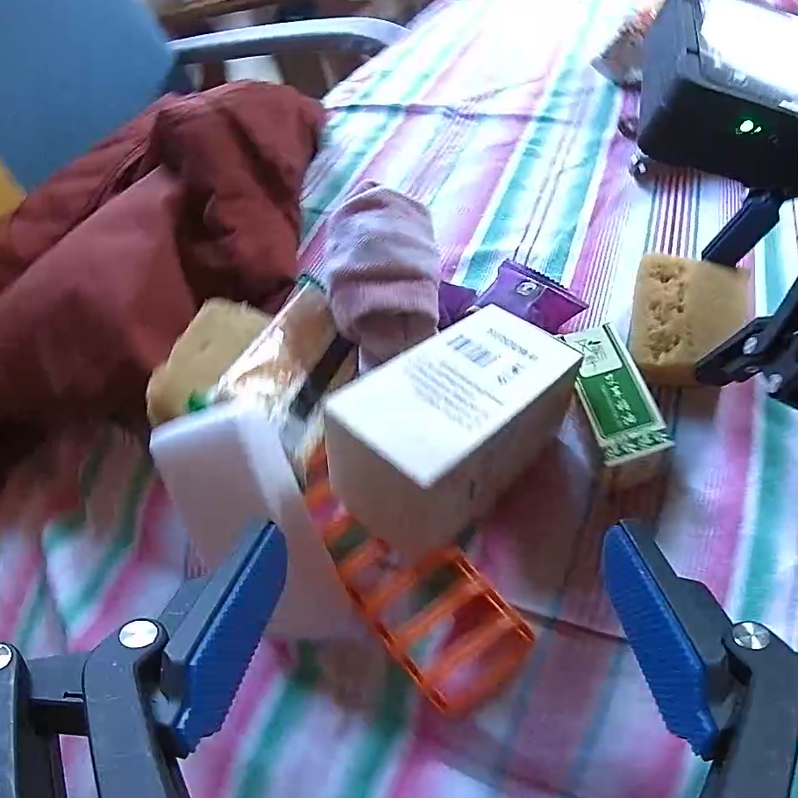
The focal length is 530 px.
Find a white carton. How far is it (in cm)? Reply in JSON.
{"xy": [445, 416], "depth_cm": 18.7}
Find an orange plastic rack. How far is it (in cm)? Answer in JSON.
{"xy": [419, 609], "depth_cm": 20.7}
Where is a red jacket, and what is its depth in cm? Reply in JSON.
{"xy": [122, 240], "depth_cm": 28.3}
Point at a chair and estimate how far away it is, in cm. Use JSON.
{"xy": [34, 57], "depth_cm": 54.7}
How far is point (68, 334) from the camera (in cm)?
25.3
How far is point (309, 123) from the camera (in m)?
0.385
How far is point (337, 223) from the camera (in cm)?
25.4
